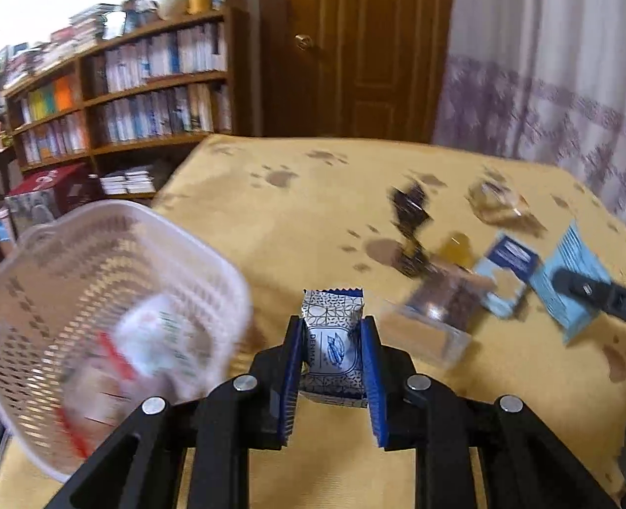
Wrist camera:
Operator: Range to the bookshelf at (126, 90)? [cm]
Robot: about 103.3 centimeters
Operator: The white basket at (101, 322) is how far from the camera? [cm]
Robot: about 19.7 centimeters
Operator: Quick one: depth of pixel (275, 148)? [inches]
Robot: about 19.0 inches
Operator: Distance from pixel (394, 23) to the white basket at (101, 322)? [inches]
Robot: about 56.0 inches
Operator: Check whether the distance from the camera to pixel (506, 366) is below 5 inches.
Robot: no
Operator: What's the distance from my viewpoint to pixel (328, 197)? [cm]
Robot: about 37.6 centimeters
